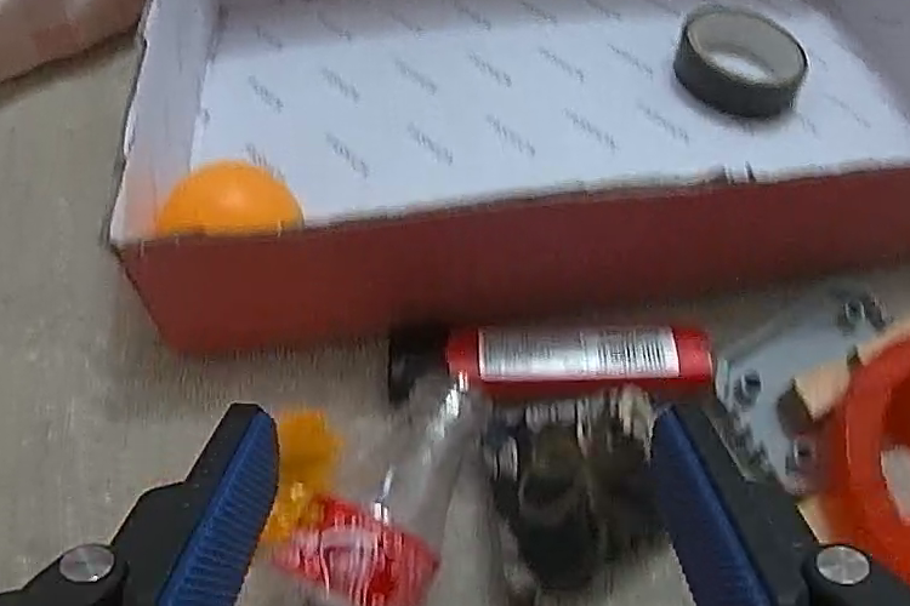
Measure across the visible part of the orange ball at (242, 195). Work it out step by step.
True size ~ 3.1 cm
Edges: (167, 198), (292, 194)
Size in the image = sqrt((292 - 167)**2 + (198 - 194)**2) = 125 px
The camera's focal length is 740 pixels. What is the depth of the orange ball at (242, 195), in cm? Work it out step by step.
Distance = focal length * true size / size in the image = 740 * 3.1 / 125 = 18.4 cm
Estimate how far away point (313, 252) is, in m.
0.16
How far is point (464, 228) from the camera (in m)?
0.16
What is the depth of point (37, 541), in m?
0.15
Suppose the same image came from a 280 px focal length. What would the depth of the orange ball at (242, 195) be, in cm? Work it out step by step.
Distance = focal length * true size / size in the image = 280 * 3.1 / 125 = 6.9 cm
